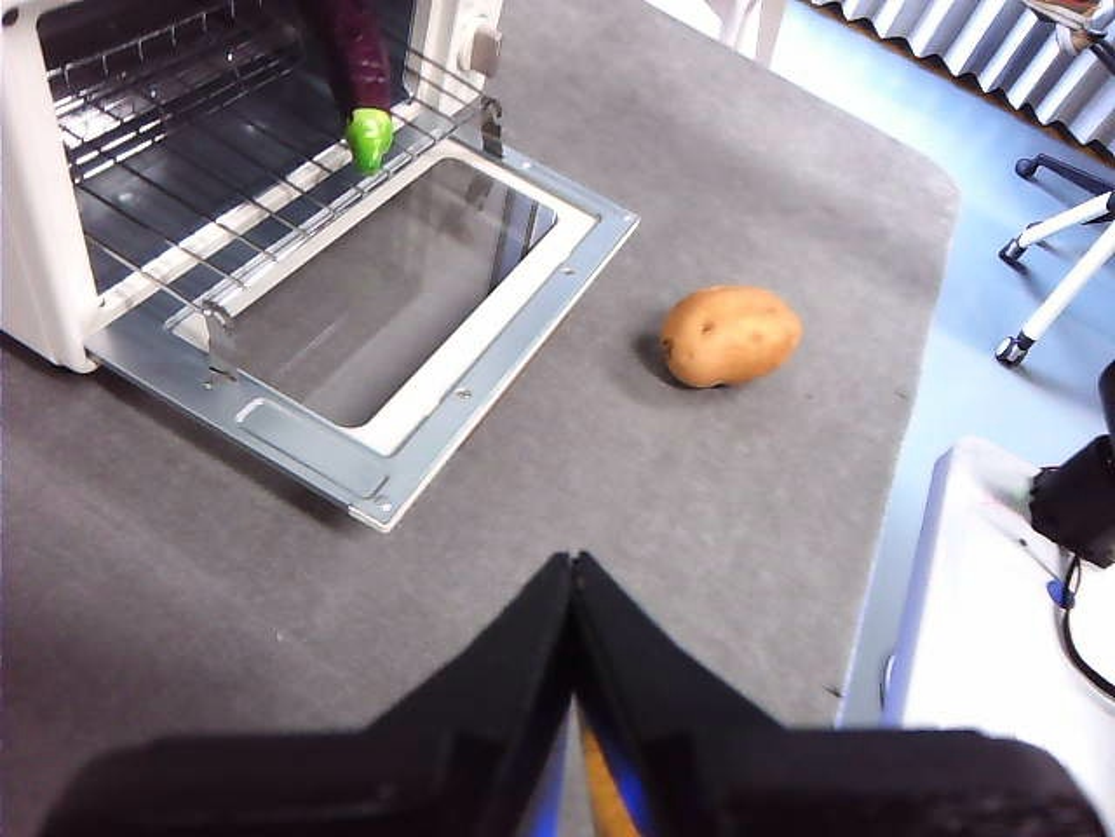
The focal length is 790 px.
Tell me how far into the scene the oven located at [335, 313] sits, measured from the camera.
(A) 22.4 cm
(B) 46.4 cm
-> B
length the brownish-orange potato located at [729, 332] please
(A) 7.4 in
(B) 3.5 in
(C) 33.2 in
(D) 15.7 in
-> B
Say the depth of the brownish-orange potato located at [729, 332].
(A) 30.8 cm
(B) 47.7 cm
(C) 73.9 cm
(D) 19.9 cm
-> B
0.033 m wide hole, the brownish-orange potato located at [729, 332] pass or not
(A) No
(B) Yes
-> A
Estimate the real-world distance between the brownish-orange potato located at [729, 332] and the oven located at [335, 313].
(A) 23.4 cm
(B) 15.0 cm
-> A
